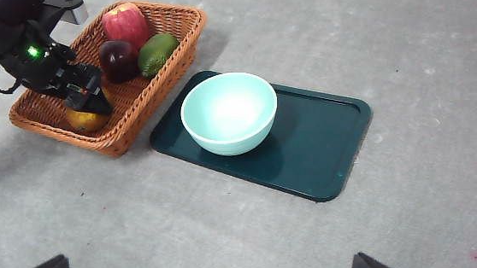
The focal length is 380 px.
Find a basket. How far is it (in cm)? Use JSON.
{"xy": [135, 115], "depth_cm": 49.8}
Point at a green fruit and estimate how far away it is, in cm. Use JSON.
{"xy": [155, 52], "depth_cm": 56.3}
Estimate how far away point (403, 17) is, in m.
0.595
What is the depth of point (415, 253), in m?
0.387
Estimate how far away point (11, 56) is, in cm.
43.3
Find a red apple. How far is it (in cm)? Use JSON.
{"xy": [125, 23], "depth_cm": 59.7}
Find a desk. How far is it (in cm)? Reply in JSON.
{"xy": [185, 243], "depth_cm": 43.8}
